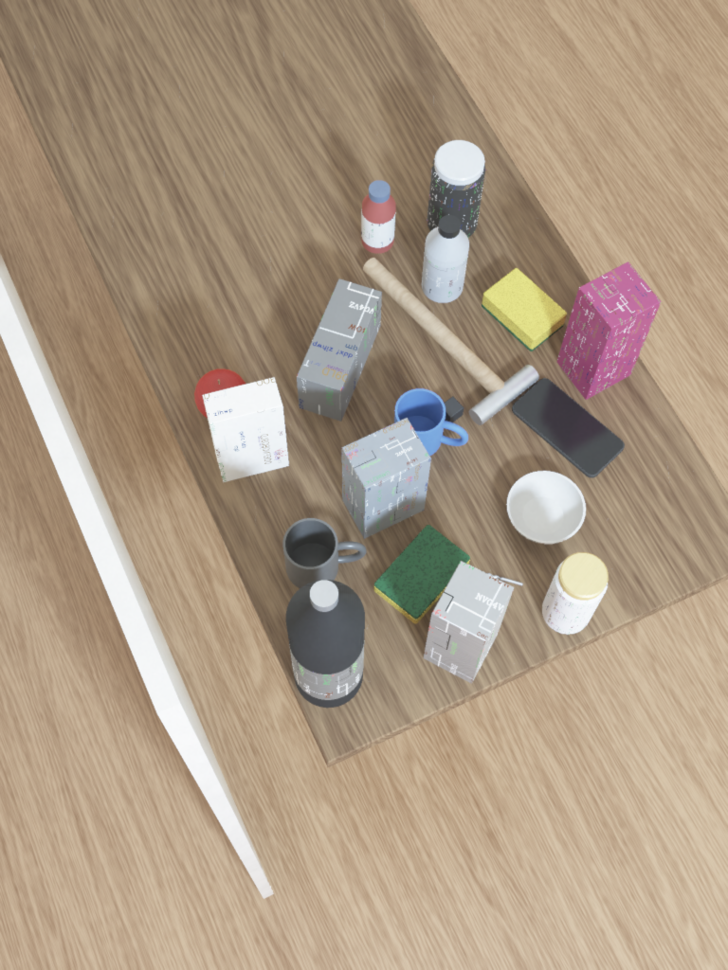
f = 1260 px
distance camera the mug at (427, 418) 1.75 m
how far apart the phone at (568, 427) and the bottle at (445, 260) 0.29 m
For this image, determine the depth of the phone at (568, 427). 1.74 m
